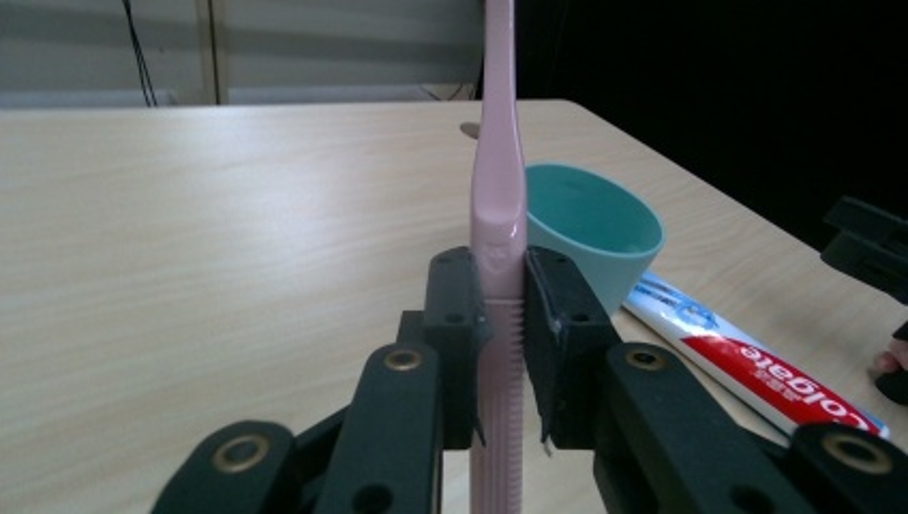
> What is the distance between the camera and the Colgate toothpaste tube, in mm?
about 293 mm
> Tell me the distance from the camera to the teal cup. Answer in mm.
about 283 mm
